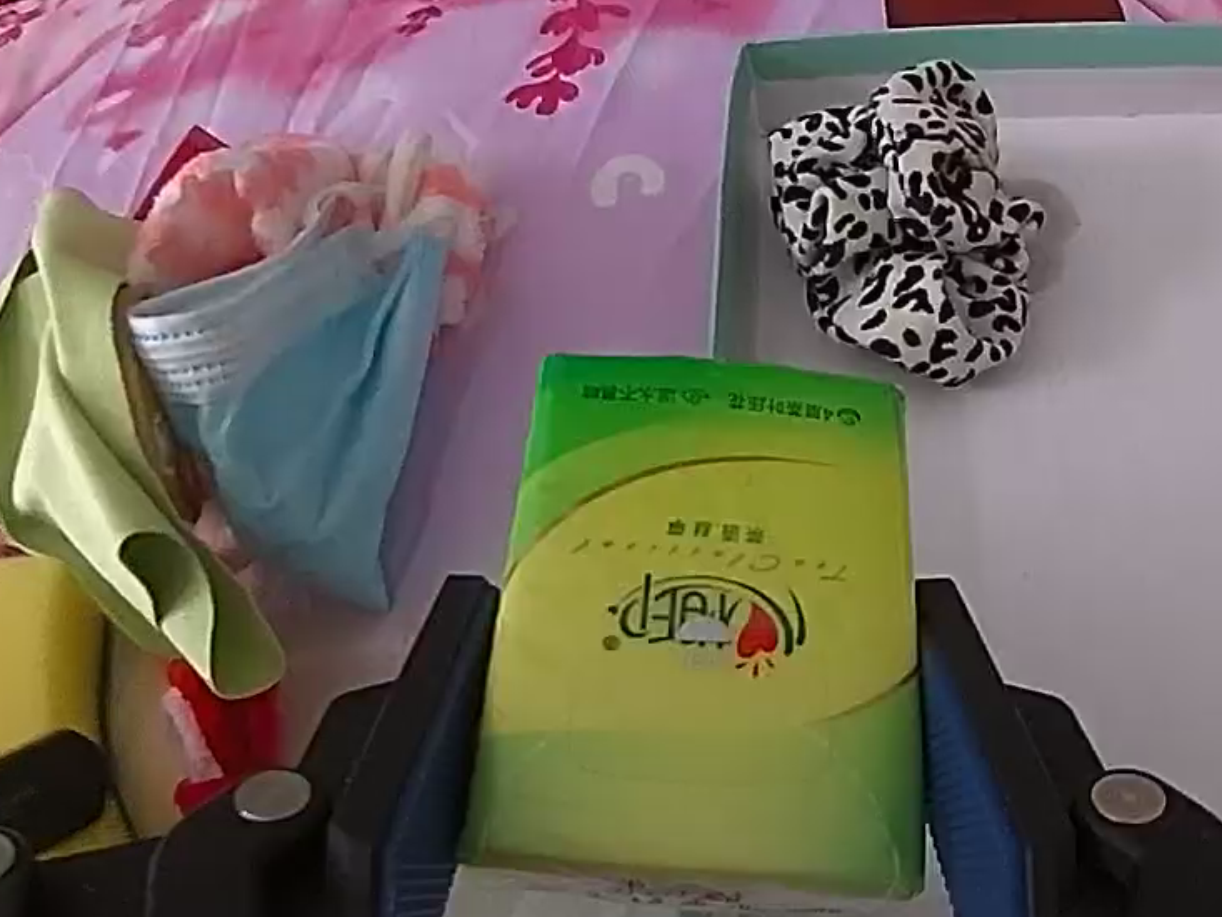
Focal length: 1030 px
Query: If a scanner read this picture from top to bottom, which of the black-and-white scrunchie near 904,229 or the green tissue pack near 701,687 would get scanned first?
Result: the black-and-white scrunchie
Query: With the camera looking straight north, which compass direction, west or east, leads from the black-and-white scrunchie near 904,229 toward the green tissue pack near 701,687?
Result: west
Query: If the arm picks up objects in order from the left of the image to the right, which does it grab first, the green tissue pack near 701,687 or the black-and-white scrunchie near 904,229?
Result: the green tissue pack
Query: Leaving out the nearer of the black-and-white scrunchie near 904,229 and the green tissue pack near 701,687 to the camera, is the black-and-white scrunchie near 904,229 the one left?
Result: yes
Query: If the green tissue pack near 701,687 and the black-and-white scrunchie near 904,229 were slid sideways until both sat on one line of sight from the camera, which would block the view of the other, the green tissue pack near 701,687 or the black-and-white scrunchie near 904,229?
Result: the green tissue pack
